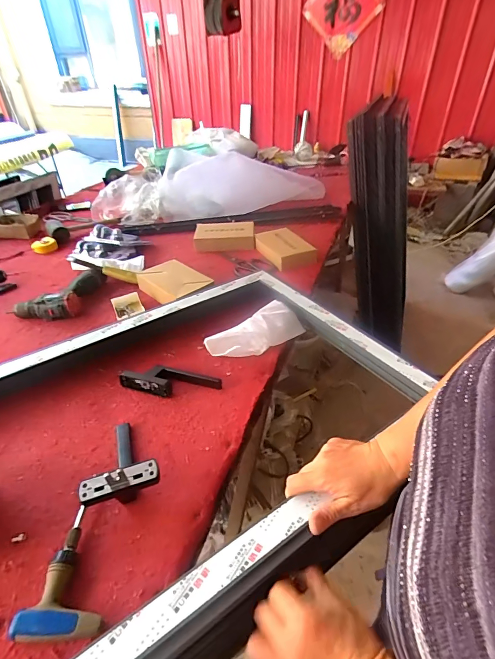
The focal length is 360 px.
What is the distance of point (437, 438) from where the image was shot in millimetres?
229

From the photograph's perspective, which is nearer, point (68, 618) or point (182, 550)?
point (68, 618)

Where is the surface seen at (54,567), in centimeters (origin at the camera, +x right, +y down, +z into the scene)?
(-22.1, 27.3, 41.2)

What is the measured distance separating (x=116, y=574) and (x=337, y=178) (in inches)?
70.64

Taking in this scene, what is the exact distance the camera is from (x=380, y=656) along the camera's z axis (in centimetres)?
32.0

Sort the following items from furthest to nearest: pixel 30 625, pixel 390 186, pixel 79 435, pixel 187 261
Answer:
pixel 390 186 → pixel 187 261 → pixel 79 435 → pixel 30 625

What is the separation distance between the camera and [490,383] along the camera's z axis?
0.710ft

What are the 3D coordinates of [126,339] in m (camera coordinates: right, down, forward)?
(-0.242, 0.020, 0.723)

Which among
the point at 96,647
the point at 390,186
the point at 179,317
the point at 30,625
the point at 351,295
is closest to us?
the point at 96,647

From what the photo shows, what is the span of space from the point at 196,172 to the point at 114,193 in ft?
1.14

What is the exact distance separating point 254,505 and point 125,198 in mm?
1212

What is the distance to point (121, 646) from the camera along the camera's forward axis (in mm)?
329

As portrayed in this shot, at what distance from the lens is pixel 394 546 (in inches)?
13.95

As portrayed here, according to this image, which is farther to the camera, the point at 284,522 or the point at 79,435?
the point at 79,435

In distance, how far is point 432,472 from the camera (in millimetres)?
217

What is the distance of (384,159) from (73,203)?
4.461 feet

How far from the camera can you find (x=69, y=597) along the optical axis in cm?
40.4

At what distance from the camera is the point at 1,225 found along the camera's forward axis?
1.27m

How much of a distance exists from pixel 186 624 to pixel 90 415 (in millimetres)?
377

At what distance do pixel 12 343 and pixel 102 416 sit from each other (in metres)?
0.34

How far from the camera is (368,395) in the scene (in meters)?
1.69

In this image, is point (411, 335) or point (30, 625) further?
point (411, 335)

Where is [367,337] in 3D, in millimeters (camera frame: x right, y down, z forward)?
(221, 15, 665)
